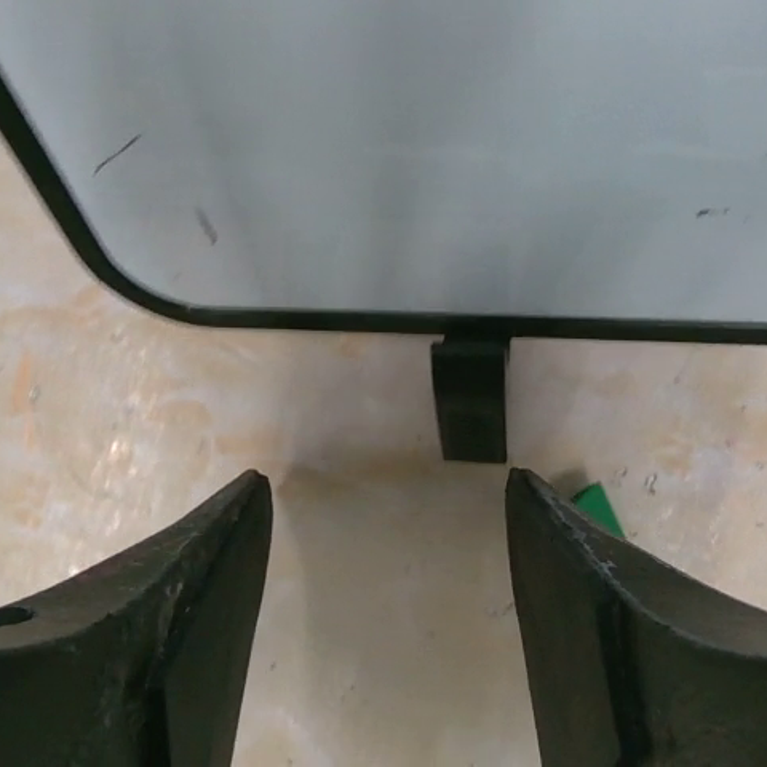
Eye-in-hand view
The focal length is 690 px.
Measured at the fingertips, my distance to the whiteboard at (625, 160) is 8.2 cm.
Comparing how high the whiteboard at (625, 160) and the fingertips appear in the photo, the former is higher.
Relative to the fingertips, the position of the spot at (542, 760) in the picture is lower.
